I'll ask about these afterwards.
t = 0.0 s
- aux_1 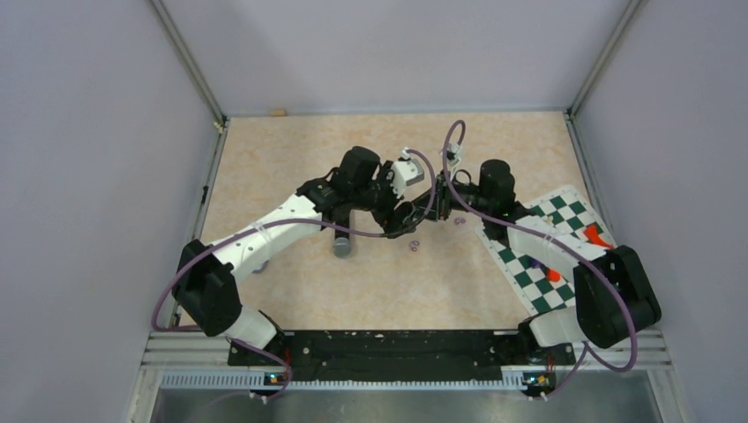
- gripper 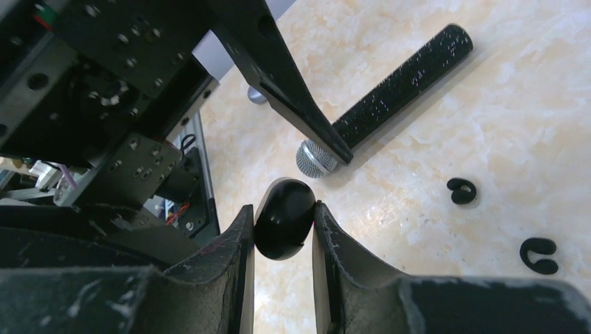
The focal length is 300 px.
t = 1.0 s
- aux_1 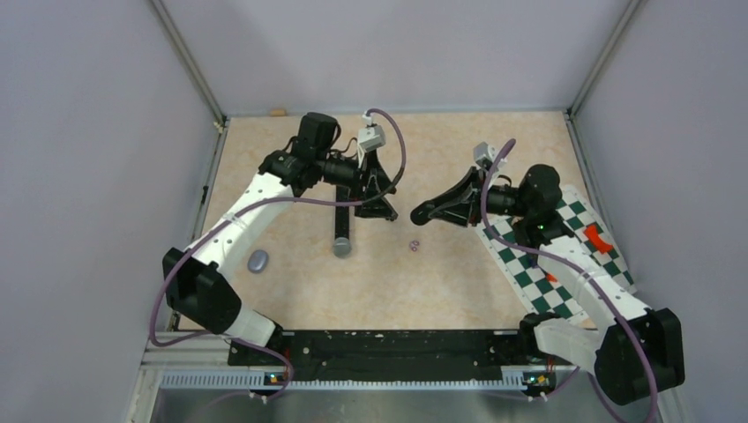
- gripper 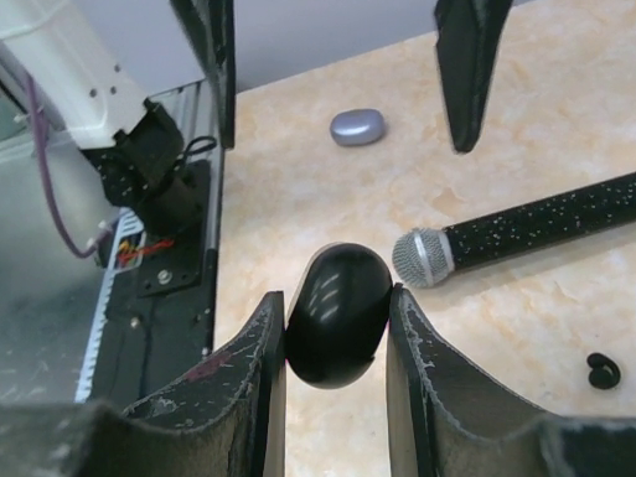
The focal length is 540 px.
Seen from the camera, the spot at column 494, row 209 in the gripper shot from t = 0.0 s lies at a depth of 25.9 cm.
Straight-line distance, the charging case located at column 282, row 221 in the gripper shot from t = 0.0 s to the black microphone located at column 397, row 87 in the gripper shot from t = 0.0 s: 26.3 cm.
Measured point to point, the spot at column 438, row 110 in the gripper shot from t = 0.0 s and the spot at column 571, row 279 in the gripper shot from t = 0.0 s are 18.7 cm apart.
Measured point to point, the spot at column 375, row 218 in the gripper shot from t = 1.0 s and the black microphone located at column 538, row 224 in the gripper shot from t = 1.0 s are 16.5 cm apart.
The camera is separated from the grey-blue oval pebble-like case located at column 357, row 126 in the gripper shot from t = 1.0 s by 60.9 cm.
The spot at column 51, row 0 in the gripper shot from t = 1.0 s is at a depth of 43.2 cm.
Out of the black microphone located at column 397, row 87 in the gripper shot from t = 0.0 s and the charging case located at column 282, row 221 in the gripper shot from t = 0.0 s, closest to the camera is the charging case.
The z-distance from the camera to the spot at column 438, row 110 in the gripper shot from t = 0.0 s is 32.8 cm.
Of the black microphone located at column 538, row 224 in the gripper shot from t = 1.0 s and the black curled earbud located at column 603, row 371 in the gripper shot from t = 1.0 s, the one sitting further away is the black microphone.
